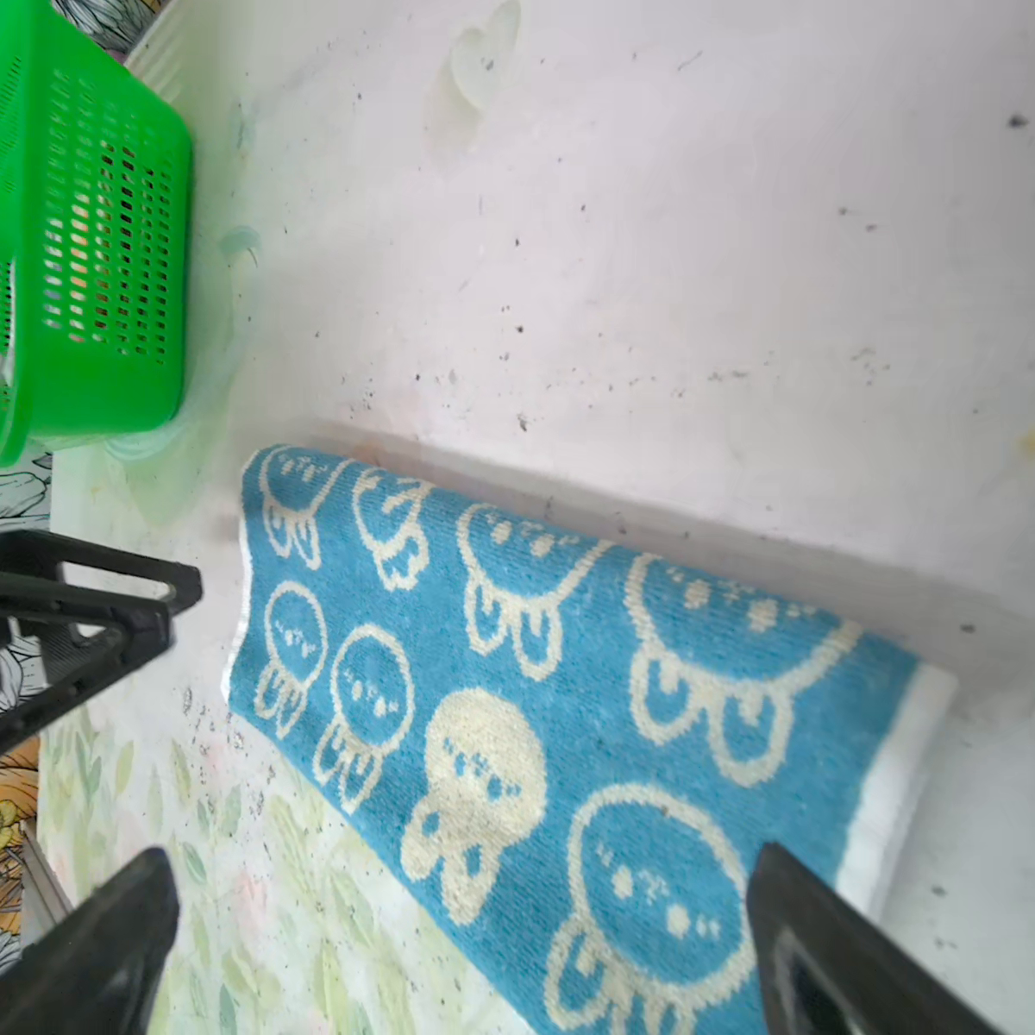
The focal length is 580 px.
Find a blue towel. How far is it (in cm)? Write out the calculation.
Location: (565, 717)
Opposite edges: (474, 962), (610, 543)
Size in the image = sqrt((610 - 474)^2 + (962 - 543)^2) = 441 px
True size ≈ 12.4 cm
Distance from the camera = focal length * true size / size in the image = 580 * 12.4 / 441 = 16.3 cm
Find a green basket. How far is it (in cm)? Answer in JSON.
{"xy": [70, 153], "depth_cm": 31.2}
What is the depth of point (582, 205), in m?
0.184
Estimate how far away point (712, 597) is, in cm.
13.8
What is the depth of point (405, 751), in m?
0.212
